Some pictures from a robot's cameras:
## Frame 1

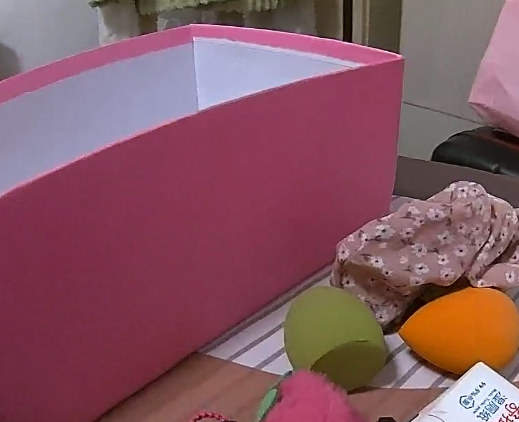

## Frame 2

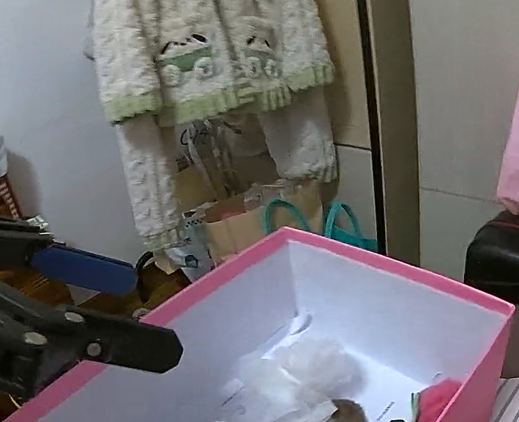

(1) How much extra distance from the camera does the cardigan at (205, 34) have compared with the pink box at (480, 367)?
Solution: 75.9 centimeters.
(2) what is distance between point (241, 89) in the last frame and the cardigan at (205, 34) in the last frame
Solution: Best guess: 15.7 centimeters.
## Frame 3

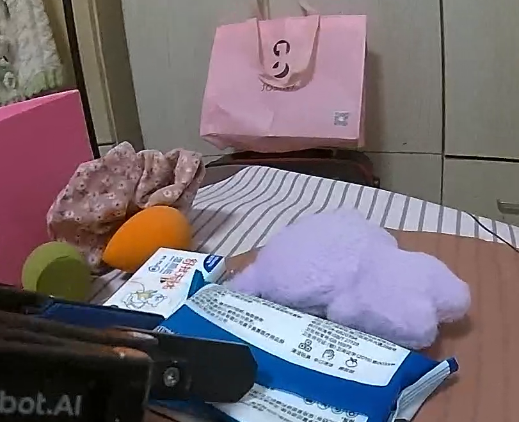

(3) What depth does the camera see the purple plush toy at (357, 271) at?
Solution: Somewhere near 20.3 centimeters.
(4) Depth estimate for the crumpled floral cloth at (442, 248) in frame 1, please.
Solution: 18.4 centimeters or so.
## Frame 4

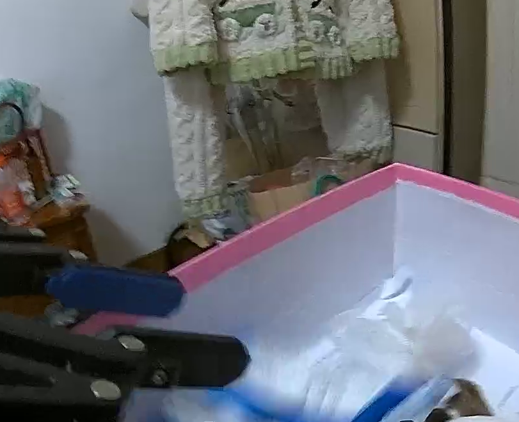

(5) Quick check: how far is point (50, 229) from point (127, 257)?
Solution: Looks like 57.3 centimeters.
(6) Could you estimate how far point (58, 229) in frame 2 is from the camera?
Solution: About 153.1 centimeters from the camera.
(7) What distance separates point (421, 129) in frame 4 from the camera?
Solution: Approximately 118.6 centimeters.
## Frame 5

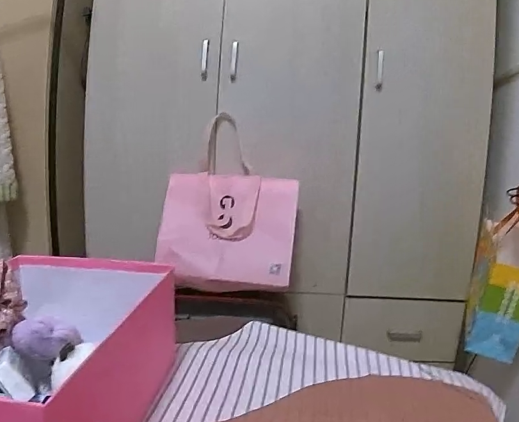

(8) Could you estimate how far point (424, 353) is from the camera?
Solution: 124.3 centimeters or so.
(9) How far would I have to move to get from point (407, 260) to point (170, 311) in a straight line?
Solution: The distance is about 85.4 centimeters.
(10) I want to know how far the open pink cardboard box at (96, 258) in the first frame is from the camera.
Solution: Estimated at 16.1 centimeters.
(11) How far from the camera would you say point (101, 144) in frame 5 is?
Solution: It's 119.4 centimeters away.
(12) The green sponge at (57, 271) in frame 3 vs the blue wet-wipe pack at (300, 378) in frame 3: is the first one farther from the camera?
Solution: Yes.
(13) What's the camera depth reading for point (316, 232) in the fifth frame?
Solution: Approximately 120.0 centimeters.
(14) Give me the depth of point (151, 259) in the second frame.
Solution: Estimated at 173.6 centimeters.
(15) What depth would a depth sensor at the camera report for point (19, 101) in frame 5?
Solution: Looks like 128.7 centimeters.
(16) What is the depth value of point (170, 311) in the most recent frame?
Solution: 49.5 centimeters or so.
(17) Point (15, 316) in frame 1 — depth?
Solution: It's roughly 14.4 centimeters from the lens.
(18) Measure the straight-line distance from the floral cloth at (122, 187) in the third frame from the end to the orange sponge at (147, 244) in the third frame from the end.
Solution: That's roughly 3.8 centimeters.
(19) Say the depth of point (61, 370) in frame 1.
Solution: Looks like 16.4 centimeters.
